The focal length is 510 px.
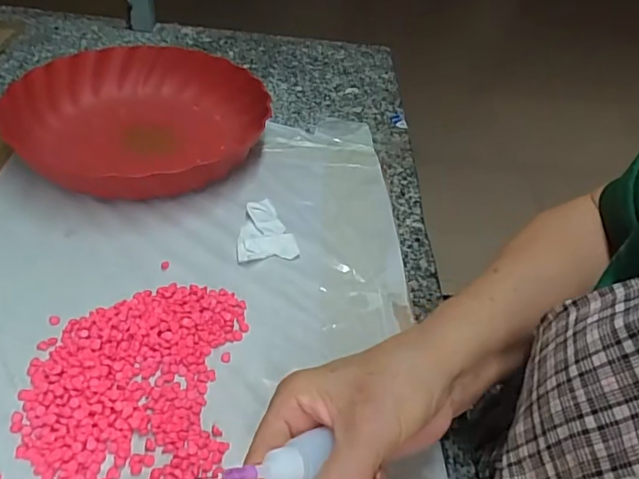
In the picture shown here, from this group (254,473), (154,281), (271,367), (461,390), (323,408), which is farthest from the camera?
(154,281)

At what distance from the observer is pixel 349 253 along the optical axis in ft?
1.414

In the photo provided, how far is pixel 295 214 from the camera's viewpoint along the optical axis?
18.24 inches

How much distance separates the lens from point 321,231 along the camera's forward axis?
45.1cm

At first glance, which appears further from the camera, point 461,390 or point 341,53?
point 341,53

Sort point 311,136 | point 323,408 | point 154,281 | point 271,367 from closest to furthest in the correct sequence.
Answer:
point 323,408
point 271,367
point 154,281
point 311,136

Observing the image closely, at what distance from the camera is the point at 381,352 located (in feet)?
0.872

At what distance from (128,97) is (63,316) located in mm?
309

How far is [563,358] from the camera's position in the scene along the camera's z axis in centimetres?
24.7

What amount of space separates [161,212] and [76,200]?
0.078 m

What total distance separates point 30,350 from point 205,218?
0.166 metres

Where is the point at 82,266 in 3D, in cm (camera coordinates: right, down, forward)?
(-18.5, 2.1, 39.4)

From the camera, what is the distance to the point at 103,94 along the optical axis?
56.3 cm

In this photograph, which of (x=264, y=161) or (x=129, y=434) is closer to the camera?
(x=129, y=434)

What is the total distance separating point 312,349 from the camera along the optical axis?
0.363 meters

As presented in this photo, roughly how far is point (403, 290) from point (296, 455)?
0.201 m

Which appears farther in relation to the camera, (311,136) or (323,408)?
(311,136)

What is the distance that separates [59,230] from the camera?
1.370ft

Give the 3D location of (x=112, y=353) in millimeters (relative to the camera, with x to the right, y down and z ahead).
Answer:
(-134, 74, 331)

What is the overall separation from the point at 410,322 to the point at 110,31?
63.4 centimetres

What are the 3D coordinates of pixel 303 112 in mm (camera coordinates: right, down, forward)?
(-19, -155, 623)

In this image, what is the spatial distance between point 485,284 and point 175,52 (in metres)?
0.446

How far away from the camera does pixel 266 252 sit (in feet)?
1.367
